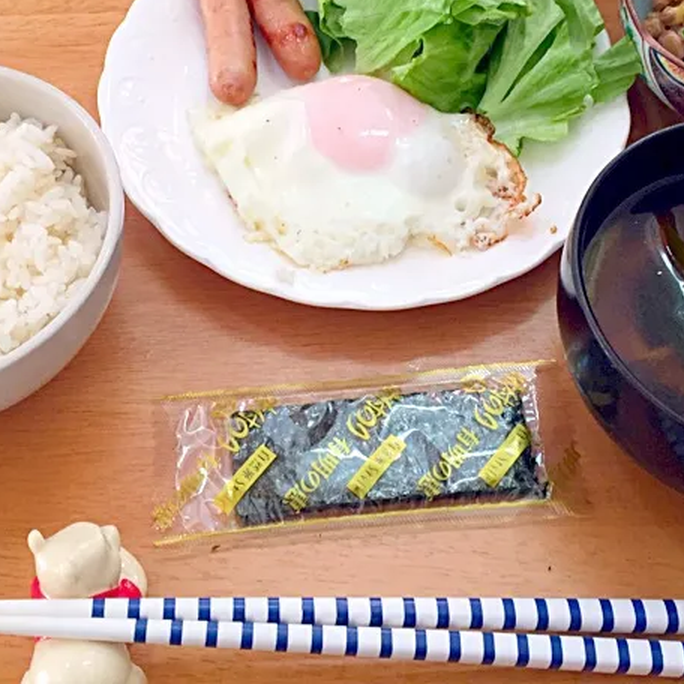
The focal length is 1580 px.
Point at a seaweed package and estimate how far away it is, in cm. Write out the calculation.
Position in the image: (356, 450)
Edges: (167, 468), (539, 432)
Span in pixels = sqrt((539 - 167)^2 + (468 - 432)^2) = 374 px
Real span: about 10.2 cm
Distance = focal length * real span / span in pixels = 1580 * 10.2 / 374 = 43.1 cm
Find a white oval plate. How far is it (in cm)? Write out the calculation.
Position in the image: (204, 207)
Edges: (101, 86), (555, 248)
Span in pixels = sqrt((555 - 101)^2 + (248 - 86)^2) = 482 px
Real span: about 15.0 cm
Distance = focal length * real span / span in pixels = 1580 * 15.0 / 482 = 49.2 cm
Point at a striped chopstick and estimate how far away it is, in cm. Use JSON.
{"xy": [341, 609], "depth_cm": 38.8}
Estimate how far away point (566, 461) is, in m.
0.436
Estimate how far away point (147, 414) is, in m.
0.446
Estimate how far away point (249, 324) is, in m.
0.468
